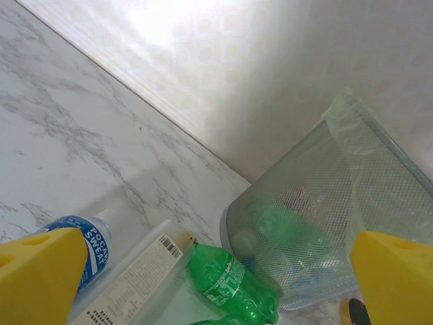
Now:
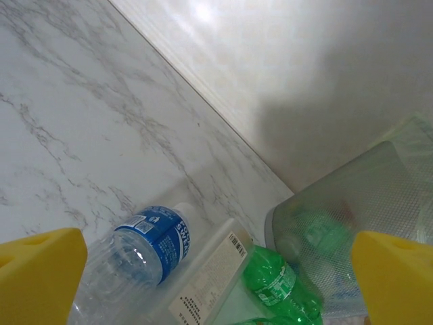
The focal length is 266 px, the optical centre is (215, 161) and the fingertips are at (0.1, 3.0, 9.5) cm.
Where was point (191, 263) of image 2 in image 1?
[111, 272]
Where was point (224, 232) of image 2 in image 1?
[156, 235]
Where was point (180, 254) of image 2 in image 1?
[92, 264]
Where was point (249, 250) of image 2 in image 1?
[186, 250]
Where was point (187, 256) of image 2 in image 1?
[107, 265]
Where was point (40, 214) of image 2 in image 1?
out of view
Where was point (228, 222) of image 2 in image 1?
[162, 224]
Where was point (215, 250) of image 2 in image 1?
[140, 255]
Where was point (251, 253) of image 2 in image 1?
[190, 253]
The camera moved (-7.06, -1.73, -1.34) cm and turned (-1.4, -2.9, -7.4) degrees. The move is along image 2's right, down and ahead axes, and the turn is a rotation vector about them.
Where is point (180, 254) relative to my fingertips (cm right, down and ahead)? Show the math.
Same point in image 1: (92, 264)
Lens distortion: small
Corrected for the turn = (92, 264) rotated by (1.4, 2.9, 7.4) degrees = (98, 239)
Parallax in x = 98 - 180 = -82 px
Pixels from centre = 98 - 215 = -117 px
Depth = (focal length * move right - pixels from centre * move ahead) / parallax = (266 * (-7.06) - (-117) * (-1.34)) / (-82) = (-1877.96 - 156.78) / (-82) = -2034.74 / (-82) = 24.8 cm
Right of the camera = (x - centre x) * depth / focal length = (180 - 215) * 24.8 / 266 = -3.3 cm
Down from the camera = (y - centre y) * depth / focal length = (254 - 161) * 24.8 / 266 = 8.7 cm
From the fingertips = (right, down, depth) - fingertips = (-3.3, 8.7, 24.8) - (0.1, 3.0, 9.5) = (-3.4, 5.7, 15.3) cm
Between the fingers? no
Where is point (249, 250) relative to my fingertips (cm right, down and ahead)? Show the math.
Same point in image 1: (186, 250)
Lens distortion: small
Corrected for the turn = (186, 250) rotated by (1.4, 2.9, 7.4) degrees = (189, 239)
Parallax in x = 189 - 249 = -60 px
Pixels from centre = 189 - 215 = -26 px
Depth = (focal length * move right - pixels from centre * move ahead) / parallax = (266 * (-7.06) - (-26) * (-1.34)) / (-60) = (-1877.96 - 34.84) / (-60) = -1912.8 / (-60) = 31.9 cm
Right of the camera = (x - centre x) * depth / focal length = (249 - 215) * 31.9 / 266 = 4.1 cm
Down from the camera = (y - centre y) * depth / focal length = (250 - 161) * 31.9 / 266 = 10.7 cm
From the fingertips = (right, down, depth) - fingertips = (4.1, 10.7, 31.9) - (0.1, 3.0, 9.5) = (4.0, 7.7, 22.4) cm
Between the fingers? no
